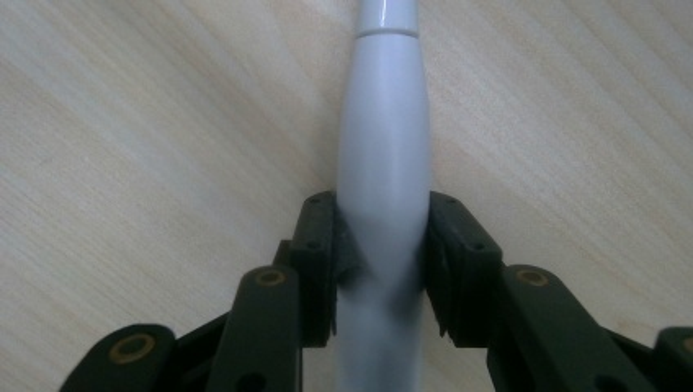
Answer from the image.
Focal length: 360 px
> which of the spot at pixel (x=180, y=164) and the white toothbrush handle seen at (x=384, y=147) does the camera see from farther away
Between the spot at pixel (x=180, y=164) and the white toothbrush handle seen at (x=384, y=147), the object deeper in the scene is the spot at pixel (x=180, y=164).
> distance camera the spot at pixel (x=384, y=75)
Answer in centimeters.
From the viewpoint of this photo, the spot at pixel (x=384, y=75) is 8.2 cm away.
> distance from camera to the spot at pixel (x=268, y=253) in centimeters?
The image puts the spot at pixel (x=268, y=253) at a depth of 11.8 cm.
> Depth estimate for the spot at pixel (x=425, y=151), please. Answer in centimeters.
The range from the camera to the spot at pixel (x=425, y=151) is 8.6 cm.
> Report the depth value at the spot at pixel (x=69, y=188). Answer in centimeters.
The spot at pixel (x=69, y=188) has a depth from the camera of 11.4 cm.
